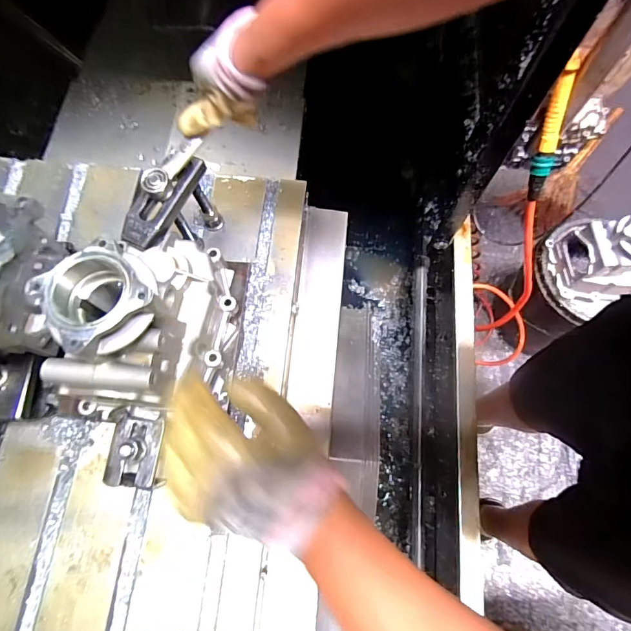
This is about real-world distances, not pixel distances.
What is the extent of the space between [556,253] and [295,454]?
3.200 feet

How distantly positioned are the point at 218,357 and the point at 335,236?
34.1 centimetres

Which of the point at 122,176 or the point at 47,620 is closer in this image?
the point at 47,620

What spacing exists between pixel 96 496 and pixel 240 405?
0.356m

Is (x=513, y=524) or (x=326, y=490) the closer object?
(x=326, y=490)

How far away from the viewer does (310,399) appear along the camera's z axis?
0.656 meters

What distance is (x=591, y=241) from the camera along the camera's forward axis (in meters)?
0.906

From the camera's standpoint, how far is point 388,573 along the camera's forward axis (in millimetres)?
273

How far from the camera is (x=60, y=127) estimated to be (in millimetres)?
805

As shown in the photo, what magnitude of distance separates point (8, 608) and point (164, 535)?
0.194 metres

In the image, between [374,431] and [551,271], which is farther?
[551,271]

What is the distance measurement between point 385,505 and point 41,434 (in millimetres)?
686

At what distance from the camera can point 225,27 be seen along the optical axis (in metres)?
0.418

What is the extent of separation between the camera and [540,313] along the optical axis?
118.9cm

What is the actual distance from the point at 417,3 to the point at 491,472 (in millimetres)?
1218

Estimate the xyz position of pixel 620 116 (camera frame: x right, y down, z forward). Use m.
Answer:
(1.146, -0.747, 1.558)

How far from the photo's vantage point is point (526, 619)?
3.549 ft

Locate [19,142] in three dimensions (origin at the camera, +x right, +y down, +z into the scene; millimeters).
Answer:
(-928, -542, 1304)

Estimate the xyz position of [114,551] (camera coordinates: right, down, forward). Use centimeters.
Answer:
(-25.2, 29.5, 52.1)

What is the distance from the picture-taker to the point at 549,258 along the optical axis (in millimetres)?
1051

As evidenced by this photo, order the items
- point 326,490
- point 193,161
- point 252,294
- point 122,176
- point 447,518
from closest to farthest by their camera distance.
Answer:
point 326,490, point 193,161, point 252,294, point 122,176, point 447,518

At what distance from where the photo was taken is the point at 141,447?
498 millimetres

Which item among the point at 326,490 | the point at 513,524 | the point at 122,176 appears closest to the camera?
the point at 326,490
